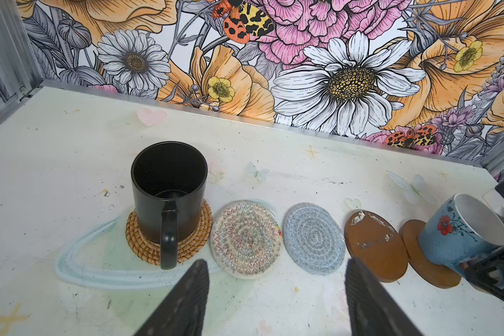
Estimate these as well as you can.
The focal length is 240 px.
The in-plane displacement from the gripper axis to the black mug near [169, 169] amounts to 142mm left and 88mm down.
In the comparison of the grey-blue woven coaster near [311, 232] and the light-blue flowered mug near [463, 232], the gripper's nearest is the grey-blue woven coaster.
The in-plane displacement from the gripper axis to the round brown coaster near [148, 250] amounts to 159mm left and 160mm down.
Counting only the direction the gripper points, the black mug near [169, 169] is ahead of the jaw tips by 203mm.
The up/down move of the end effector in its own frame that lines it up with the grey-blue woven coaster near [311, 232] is 208mm down.
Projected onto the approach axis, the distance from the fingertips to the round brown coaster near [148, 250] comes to 145mm.
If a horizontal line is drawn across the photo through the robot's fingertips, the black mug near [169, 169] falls above it.
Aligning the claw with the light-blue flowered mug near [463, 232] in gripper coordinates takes 268mm right and 177mm down.
